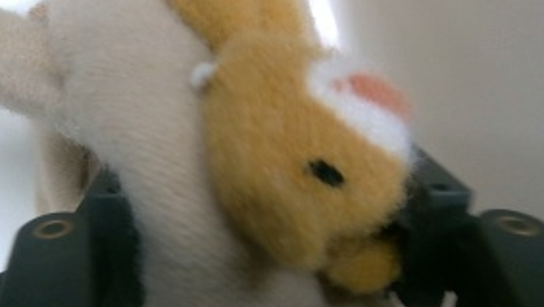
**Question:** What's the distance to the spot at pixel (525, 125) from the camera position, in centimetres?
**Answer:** 18.4 cm

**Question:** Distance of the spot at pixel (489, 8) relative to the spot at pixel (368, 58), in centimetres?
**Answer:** 6.5 cm

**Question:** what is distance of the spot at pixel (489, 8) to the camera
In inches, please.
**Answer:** 7.5 in

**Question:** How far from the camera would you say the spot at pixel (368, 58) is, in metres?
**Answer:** 0.167 m

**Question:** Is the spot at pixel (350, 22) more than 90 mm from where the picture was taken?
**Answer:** Yep

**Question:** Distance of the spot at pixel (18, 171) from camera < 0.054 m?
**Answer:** Nope

